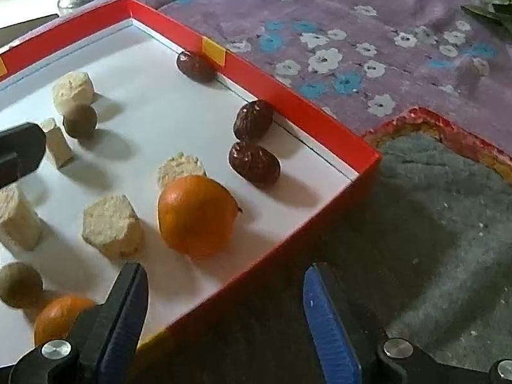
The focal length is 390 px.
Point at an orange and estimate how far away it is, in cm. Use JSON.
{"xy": [196, 211], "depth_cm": 15.5}
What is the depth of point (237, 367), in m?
0.146
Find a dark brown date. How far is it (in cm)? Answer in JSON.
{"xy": [253, 162], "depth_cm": 19.4}
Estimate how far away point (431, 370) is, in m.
0.064
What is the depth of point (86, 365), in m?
0.071
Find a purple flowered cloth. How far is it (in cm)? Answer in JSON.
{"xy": [366, 41], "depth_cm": 29.6}
